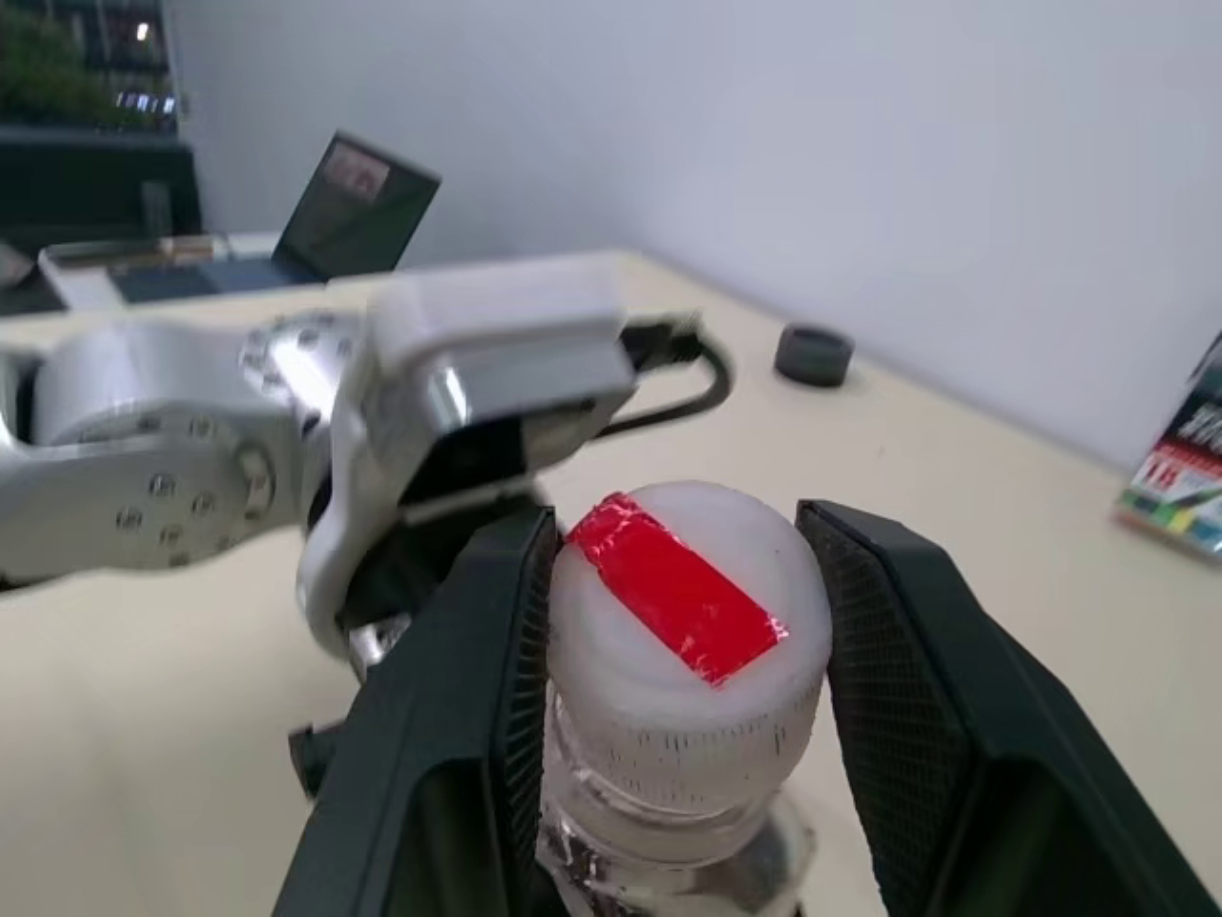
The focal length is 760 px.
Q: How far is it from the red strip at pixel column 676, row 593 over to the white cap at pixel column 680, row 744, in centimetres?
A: 1.6cm
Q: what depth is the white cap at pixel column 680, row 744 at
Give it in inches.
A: 3.1in
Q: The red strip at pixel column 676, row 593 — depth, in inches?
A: 3.3in
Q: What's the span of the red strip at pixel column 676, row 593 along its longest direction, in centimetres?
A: 2.6cm
